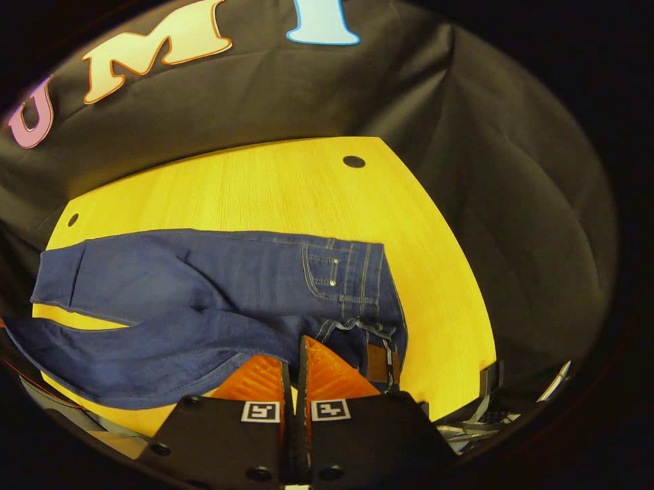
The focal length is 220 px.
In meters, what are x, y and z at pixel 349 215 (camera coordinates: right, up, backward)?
(0.042, 0.060, -0.387)

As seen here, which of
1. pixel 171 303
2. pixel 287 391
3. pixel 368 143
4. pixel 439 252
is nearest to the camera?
pixel 287 391

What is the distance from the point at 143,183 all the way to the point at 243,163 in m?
0.279

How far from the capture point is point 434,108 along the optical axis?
47.0cm

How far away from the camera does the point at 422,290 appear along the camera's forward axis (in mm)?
320

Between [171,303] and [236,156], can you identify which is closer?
[171,303]

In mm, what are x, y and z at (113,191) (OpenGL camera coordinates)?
(-578, 180, -366)

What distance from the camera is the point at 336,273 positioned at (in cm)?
31.3

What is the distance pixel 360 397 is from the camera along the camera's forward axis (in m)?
0.065

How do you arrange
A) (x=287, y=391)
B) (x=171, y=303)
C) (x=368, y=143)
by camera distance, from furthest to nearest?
(x=368, y=143) → (x=171, y=303) → (x=287, y=391)

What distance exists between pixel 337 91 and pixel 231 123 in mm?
258

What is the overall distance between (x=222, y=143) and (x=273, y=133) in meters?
0.126

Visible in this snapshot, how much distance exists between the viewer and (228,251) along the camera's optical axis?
313 millimetres

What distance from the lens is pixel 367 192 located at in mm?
430

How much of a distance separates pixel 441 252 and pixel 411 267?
0.082m

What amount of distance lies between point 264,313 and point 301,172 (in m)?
0.334

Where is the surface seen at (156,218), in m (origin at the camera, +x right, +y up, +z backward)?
(-0.337, 0.064, -0.337)

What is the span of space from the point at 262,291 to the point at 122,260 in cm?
28.9

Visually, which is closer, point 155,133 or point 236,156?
point 155,133

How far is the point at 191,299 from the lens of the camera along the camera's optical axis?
253mm

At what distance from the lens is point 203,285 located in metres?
0.268

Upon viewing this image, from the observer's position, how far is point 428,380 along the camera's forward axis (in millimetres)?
240

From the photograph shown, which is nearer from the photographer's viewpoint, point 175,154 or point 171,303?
point 171,303
